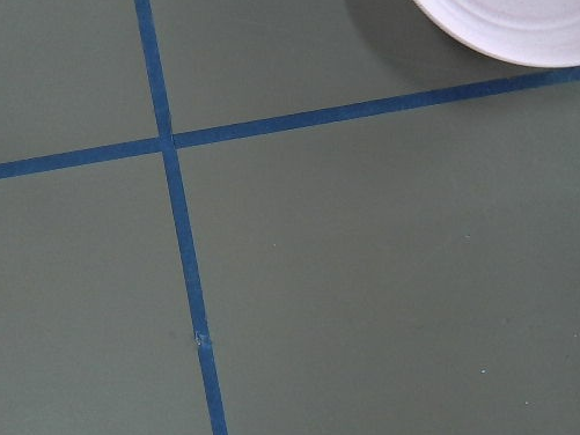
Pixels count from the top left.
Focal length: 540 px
Can you tell how far point (x=64, y=220) is from the camera (millimeters)?
369 millimetres.

What is the distance between the camera and point (x=122, y=317) (millimeters)?
374 millimetres.

What is the depth value of point (x=398, y=268) (millimeters)?
374 millimetres.

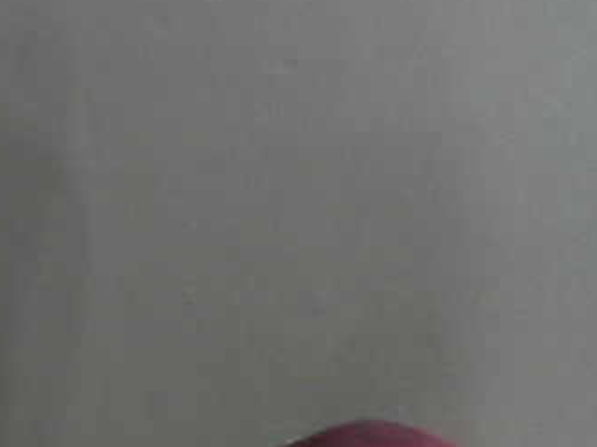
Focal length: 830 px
Can you tell how far point (x=6, y=363) is from the camera (millimeters)?
203 millimetres.

What is the distance between the camera and point (x=143, y=208) (millimeters)?
206 millimetres.

What is the depth value of point (x=367, y=282) (millimeters)?
210 millimetres.

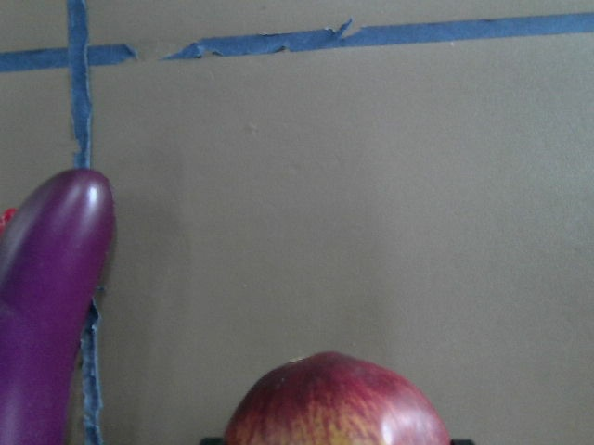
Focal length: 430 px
Can you tell how far point (x=571, y=355) is from the camera (millimeters)?
206 millimetres.

What is the distance between the camera and point (x=306, y=156) (millimeters)?
211 millimetres.

What is the depth value of point (x=130, y=199) (millimeters)?
207 millimetres.

